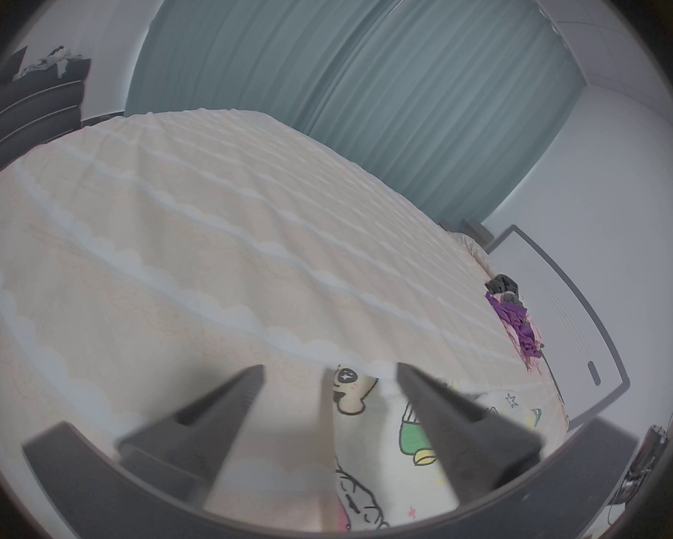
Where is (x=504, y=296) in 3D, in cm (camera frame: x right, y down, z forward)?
(71.9, 11.1, 65.8)

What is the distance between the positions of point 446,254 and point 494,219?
141.4 cm

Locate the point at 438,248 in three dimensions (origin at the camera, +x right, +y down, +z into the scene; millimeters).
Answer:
(356, -73, 627)

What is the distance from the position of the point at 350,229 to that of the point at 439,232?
840 mm

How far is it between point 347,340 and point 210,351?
0.314 feet

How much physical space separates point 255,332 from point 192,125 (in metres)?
0.451

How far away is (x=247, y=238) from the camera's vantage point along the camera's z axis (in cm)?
15.8

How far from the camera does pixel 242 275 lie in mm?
130

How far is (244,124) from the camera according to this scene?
1.498 ft

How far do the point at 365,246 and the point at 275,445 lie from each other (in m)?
0.255

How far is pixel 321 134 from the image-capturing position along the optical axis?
1.112m

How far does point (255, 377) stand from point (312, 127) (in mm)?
1402

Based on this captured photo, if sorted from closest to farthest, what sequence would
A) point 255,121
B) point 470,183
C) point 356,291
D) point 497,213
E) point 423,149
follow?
point 356,291 < point 255,121 < point 423,149 < point 470,183 < point 497,213

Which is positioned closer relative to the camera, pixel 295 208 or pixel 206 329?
pixel 206 329

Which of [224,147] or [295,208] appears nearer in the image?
[295,208]

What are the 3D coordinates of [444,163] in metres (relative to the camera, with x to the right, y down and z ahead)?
(0.816, -0.797, 1.224)

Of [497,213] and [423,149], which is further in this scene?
[497,213]

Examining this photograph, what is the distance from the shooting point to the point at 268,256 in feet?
0.518

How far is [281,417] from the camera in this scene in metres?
0.083

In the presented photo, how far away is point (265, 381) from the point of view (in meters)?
0.091

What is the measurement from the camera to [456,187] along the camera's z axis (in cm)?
134.5

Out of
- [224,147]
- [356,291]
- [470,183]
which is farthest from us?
[470,183]

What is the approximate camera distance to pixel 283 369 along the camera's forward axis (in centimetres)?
10.2
